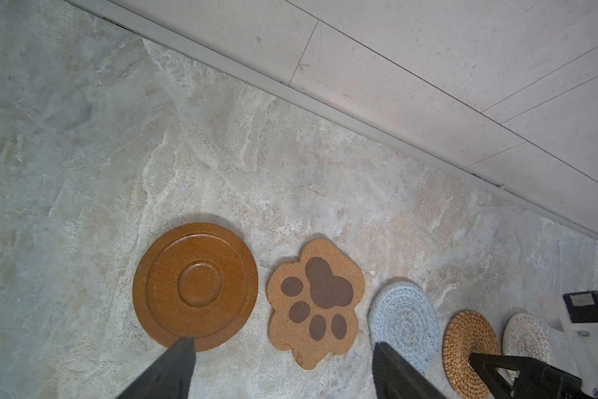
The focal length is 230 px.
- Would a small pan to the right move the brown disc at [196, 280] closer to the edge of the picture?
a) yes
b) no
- a) yes
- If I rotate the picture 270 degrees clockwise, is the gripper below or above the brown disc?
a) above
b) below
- a) above
